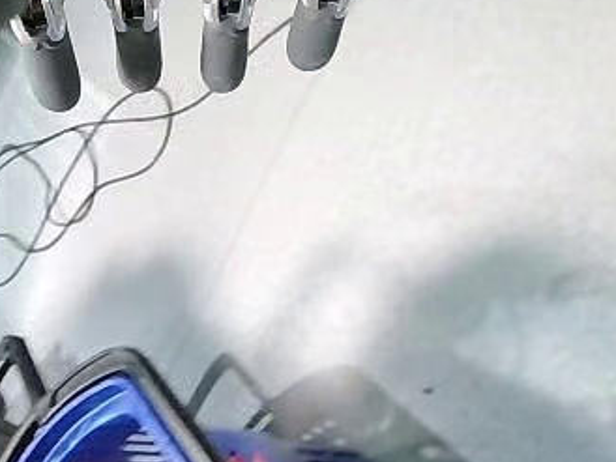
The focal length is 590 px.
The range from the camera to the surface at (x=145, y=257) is 1.023 meters.
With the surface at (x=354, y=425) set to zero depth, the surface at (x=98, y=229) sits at 0.416 meters.
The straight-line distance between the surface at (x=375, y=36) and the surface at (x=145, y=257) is 0.515 meters.
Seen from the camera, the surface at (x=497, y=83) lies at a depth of 0.733 meters.
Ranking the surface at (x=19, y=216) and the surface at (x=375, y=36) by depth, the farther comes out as the surface at (x=19, y=216).
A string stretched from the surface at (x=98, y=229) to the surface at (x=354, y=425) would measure 0.665 meters.
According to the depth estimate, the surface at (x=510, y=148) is 0.709 meters from the camera.
